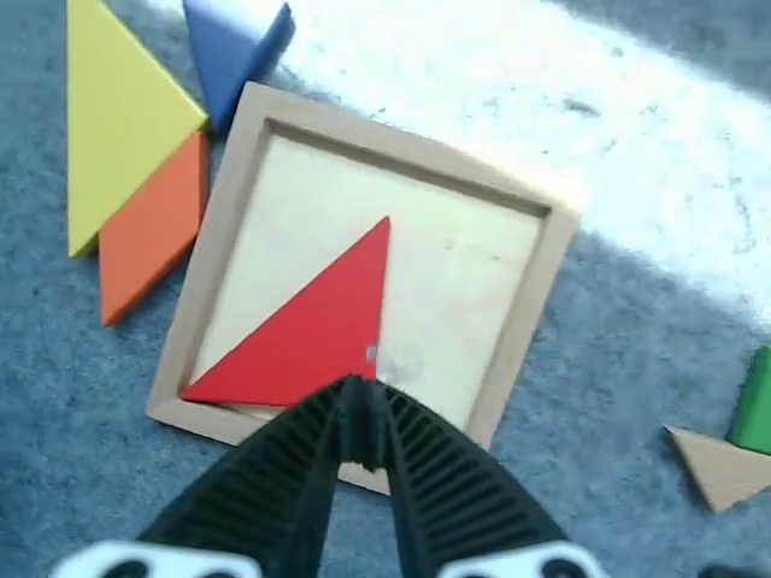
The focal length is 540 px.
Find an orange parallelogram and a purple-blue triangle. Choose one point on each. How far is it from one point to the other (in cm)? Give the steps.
Orange parallelogram: pixel (151, 224), depth ~ 18.8 cm
Purple-blue triangle: pixel (231, 51), depth ~ 18.3 cm
Offset in the image plane ~ 6.5 cm
Depth offset = 18.8 - 18.3 = 0.5 cm
Distance = sqrt(offset in the image plane**2 + depth offset**2) = sqrt(6.5**2 + 0.5**2) = 6.5 cm
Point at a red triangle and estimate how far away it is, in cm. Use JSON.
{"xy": [310, 326], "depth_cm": 19.1}
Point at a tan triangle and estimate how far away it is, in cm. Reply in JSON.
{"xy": [722, 465], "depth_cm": 18.3}
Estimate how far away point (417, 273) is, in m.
0.192
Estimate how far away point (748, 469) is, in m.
0.183
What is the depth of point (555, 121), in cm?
18.7
